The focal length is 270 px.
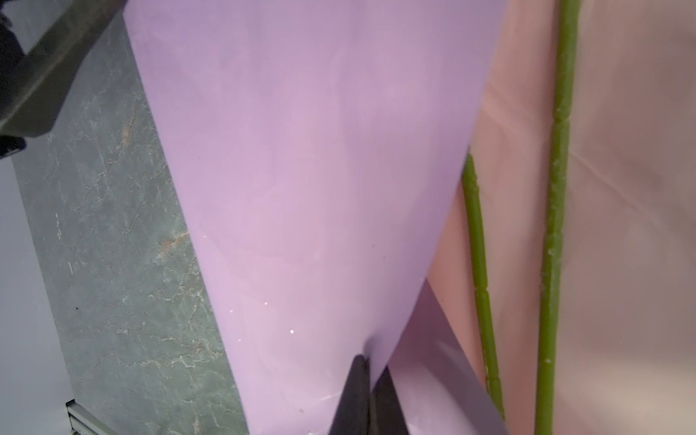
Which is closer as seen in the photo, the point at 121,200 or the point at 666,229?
the point at 666,229

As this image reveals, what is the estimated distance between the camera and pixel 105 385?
0.410 m

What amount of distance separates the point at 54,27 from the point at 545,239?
0.645 feet

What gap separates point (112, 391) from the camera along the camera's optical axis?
397mm

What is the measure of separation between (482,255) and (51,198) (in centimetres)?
55.1

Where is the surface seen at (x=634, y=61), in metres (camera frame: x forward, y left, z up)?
(0.073, -0.083, 0.042)

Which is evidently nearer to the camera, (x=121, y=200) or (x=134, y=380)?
(x=121, y=200)

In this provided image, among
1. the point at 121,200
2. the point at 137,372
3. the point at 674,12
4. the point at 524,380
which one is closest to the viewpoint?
the point at 674,12

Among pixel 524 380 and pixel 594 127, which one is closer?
pixel 594 127

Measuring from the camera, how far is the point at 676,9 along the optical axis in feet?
0.219

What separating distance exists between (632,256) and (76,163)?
1.557ft

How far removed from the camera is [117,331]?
350 mm

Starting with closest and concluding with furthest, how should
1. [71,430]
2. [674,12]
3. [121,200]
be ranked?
[674,12]
[121,200]
[71,430]

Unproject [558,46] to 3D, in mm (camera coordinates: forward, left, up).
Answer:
(81, -67, 51)

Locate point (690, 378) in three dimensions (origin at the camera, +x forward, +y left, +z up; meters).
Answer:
(0.077, -0.105, -0.046)

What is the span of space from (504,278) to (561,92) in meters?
0.063

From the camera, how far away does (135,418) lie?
1.197ft

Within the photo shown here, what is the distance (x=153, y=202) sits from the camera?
0.812 feet

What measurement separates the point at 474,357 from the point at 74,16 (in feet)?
0.667

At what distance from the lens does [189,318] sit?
24.6cm

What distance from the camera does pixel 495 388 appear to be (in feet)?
0.368

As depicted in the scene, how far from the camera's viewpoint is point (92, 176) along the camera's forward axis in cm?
31.3

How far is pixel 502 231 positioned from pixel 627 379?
60 millimetres
